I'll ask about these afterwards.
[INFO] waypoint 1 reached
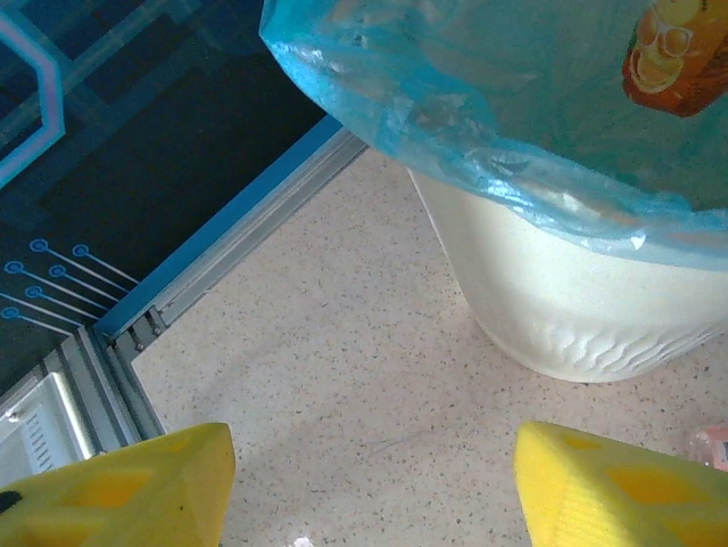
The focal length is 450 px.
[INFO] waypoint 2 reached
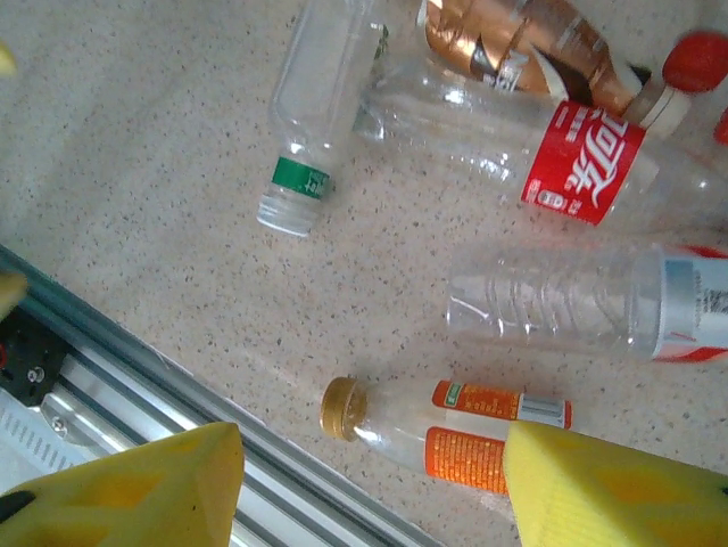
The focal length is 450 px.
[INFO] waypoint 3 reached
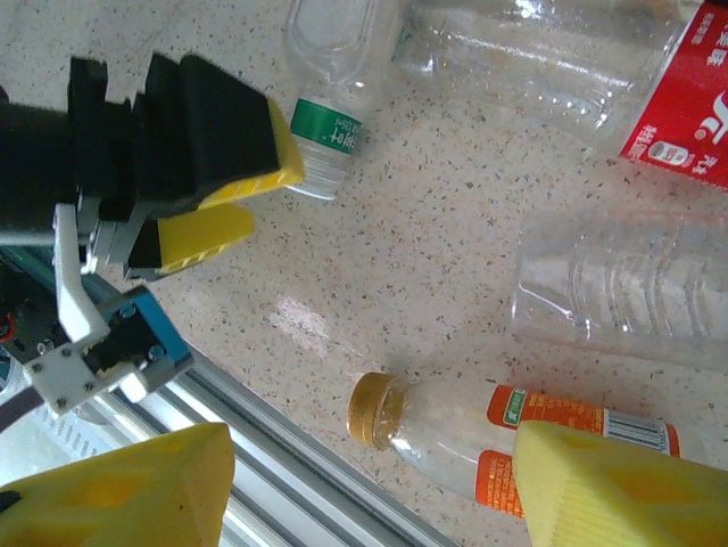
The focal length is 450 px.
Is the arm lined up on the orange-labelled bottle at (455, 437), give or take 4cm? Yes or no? No
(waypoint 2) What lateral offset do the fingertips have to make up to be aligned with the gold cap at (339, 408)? 1.9cm to the left
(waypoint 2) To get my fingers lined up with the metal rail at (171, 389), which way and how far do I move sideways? 16.7cm to the left
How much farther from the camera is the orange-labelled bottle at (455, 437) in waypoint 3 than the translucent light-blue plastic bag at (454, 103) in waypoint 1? 5.1cm
